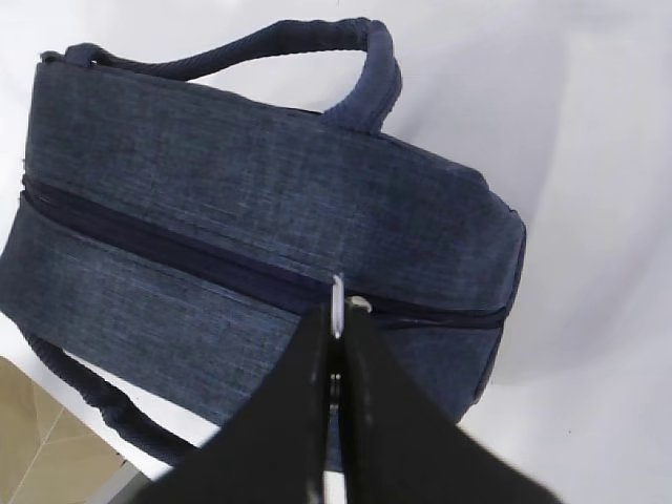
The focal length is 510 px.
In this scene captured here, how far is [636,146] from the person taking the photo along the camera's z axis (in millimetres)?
333

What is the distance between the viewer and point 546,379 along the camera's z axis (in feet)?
1.101

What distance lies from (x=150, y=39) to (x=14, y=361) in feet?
0.940

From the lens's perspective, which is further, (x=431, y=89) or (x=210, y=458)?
(x=431, y=89)

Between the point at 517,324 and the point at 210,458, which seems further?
the point at 517,324

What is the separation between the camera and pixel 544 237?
0.342 meters

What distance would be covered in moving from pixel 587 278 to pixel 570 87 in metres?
0.127

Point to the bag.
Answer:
(251, 219)

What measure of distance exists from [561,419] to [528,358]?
42mm

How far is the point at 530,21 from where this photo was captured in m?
0.355

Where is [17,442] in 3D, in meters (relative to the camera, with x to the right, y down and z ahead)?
(-0.793, 0.519, 1.281)

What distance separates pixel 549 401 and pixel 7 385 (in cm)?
139.6

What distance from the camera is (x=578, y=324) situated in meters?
0.334

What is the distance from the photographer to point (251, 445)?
0.067 metres

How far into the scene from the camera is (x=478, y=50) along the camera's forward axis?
1.184ft

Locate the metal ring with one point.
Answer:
(338,305)

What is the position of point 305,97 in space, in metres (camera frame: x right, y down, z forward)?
(-0.024, -0.099, 0.376)

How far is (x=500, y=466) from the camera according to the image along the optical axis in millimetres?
63
